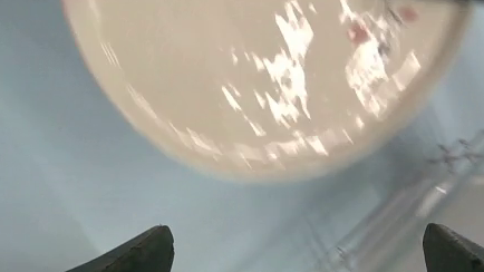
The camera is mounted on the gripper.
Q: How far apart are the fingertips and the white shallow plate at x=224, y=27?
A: About 10.9 centimeters.
